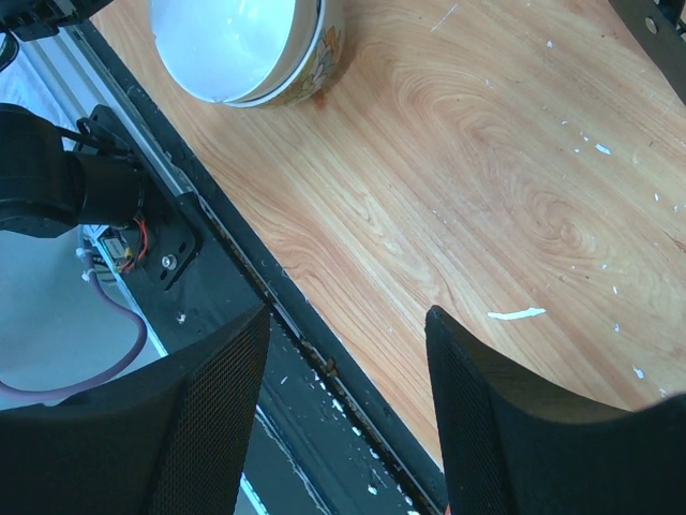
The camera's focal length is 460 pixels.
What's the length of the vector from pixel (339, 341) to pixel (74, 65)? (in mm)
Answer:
~425 millimetres
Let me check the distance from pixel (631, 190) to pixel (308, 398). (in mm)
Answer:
~263 millimetres
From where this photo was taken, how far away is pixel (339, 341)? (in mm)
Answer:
~347 millimetres
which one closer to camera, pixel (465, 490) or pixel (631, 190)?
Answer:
pixel (465, 490)
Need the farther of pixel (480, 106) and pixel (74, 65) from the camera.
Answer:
pixel (74, 65)
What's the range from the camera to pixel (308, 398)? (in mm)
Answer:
~360 millimetres
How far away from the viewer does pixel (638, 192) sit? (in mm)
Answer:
~243 millimetres
